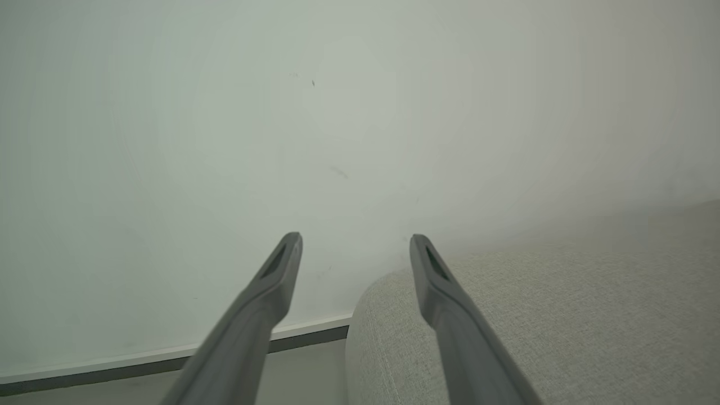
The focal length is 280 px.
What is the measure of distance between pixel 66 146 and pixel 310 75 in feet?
1.367

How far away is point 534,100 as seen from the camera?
537mm

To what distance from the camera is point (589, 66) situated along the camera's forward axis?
1.724 feet

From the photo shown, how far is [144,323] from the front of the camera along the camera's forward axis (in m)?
0.567

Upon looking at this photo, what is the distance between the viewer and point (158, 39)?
403 mm

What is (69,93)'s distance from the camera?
1.327 feet

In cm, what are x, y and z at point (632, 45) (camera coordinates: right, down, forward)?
(55.9, -32.0, 52.2)

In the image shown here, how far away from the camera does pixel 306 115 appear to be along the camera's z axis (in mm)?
479

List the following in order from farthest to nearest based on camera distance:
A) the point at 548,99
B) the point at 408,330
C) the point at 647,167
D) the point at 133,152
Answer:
the point at 647,167, the point at 548,99, the point at 133,152, the point at 408,330

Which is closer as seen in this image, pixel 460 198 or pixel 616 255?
pixel 616 255

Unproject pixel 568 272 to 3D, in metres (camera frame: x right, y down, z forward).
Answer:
(0.223, 0.074, 0.284)

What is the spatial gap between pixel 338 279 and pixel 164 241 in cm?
35.3

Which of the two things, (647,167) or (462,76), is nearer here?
(462,76)

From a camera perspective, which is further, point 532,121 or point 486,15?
point 532,121

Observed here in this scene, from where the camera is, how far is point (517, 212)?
633 millimetres

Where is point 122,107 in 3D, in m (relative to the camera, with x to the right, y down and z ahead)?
(-0.376, -0.153, 0.425)

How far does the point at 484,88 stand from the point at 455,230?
0.993 ft

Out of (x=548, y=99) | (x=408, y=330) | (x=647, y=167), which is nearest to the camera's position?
(x=408, y=330)

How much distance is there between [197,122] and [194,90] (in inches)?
1.99

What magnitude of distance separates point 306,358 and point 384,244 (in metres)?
0.312

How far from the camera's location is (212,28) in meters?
0.411

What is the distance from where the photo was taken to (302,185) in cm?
52.3

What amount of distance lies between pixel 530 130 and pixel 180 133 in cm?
66.1
